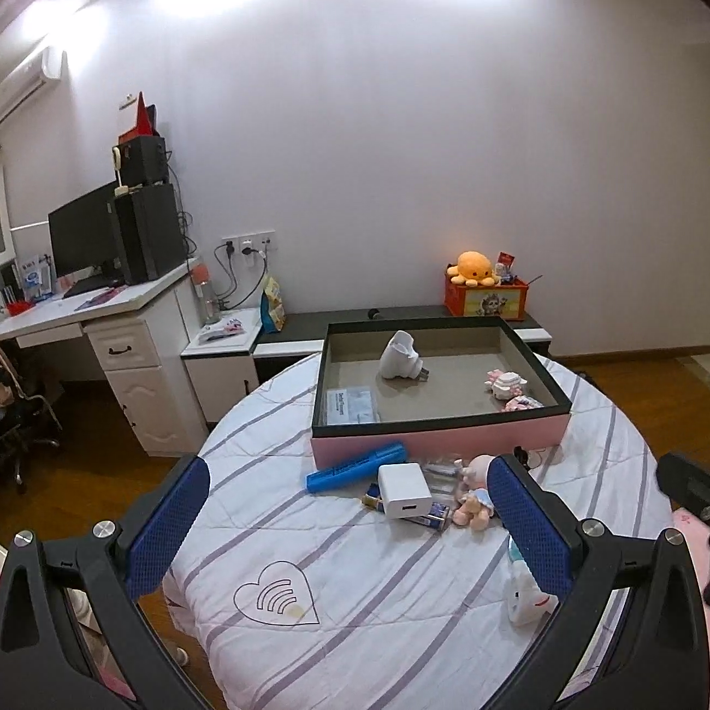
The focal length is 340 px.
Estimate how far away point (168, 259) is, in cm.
119.3
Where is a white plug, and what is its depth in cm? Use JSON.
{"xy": [400, 358], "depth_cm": 43.8}
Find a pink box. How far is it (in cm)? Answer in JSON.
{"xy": [440, 436], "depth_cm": 31.8}
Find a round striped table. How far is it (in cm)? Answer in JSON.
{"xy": [354, 574], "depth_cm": 23.4}
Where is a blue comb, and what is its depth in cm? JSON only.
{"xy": [354, 474], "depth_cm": 30.9}
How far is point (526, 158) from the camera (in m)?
1.142
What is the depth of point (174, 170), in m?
1.188
